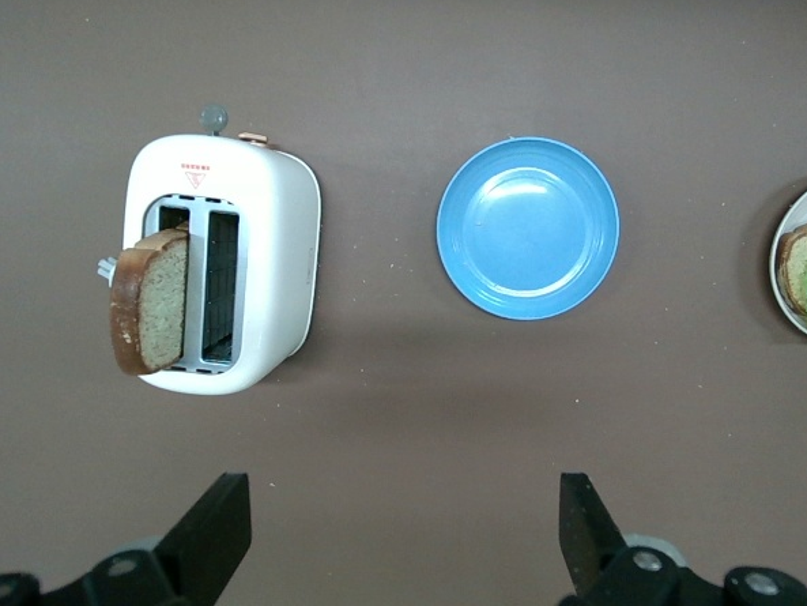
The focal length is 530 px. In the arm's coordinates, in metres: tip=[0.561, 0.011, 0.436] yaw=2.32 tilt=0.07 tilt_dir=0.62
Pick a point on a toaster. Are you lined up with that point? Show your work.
Toaster: pixel (246, 198)
Spot straight below the gripper: (435, 278)
Error right in the image ≈ -0.149 m
Error up in the image ≈ 0.092 m
Image right, in the arm's axes = (cos(yaw), sin(yaw)) = (cos(2.32), sin(2.32)) = (-0.681, 0.732)
Image up, in the arm's axes = (-sin(yaw), cos(yaw)) = (-0.732, -0.681)
Move = error right × image right + error up × image up = -0.149 × (-0.681, 0.732) + 0.092 × (-0.732, -0.681) = (0.034, -0.172) m
Target = tip + move = (0.561, 0.011) + (0.034, -0.172) = (0.595, -0.161) m
Length of the move = √(0.034² + (-0.172)²) = 0.175 m
Lined up (within 0.02 m)? 0.175 ≥ 0.02, so no
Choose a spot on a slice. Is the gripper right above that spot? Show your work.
Slice: pixel (150, 282)
Spot straight below the gripper: (435, 278)
Error right in the image ≈ -0.204 m
Error up in the image ≈ 0.032 m
Image right, in the arm's axes = (cos(yaw), sin(yaw)) = (cos(2.32), sin(2.32)) = (-0.681, 0.732)
Image up, in the arm's axes = (-sin(yaw), cos(yaw)) = (-0.732, -0.681)
Move = error right × image right + error up × image up = -0.204 × (-0.681, 0.732) + 0.032 × (-0.732, -0.681) = (0.115, -0.171) m
Target = tip + move = (0.561, 0.011) + (0.115, -0.171) = (0.676, -0.160) m
Length of the move = √(0.115² + (-0.171)²) = 0.206 m
Lined up (within 0.02 m)? 0.206 ≥ 0.02, so no
